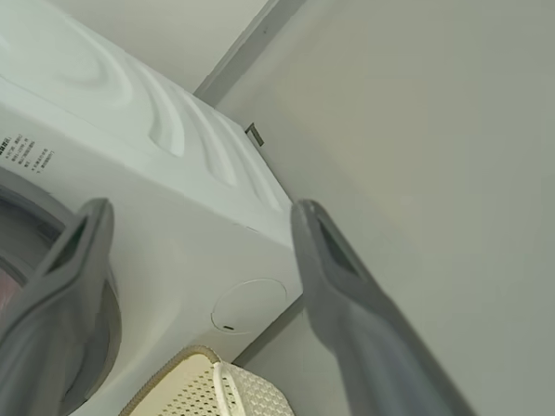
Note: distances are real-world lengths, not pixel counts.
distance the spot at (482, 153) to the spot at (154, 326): 45.3 centimeters
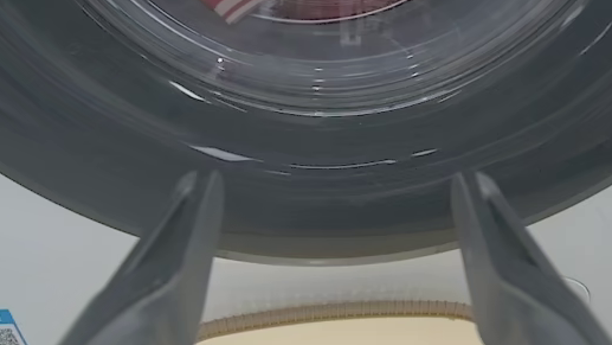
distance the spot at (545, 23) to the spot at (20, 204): 31.8 centimeters
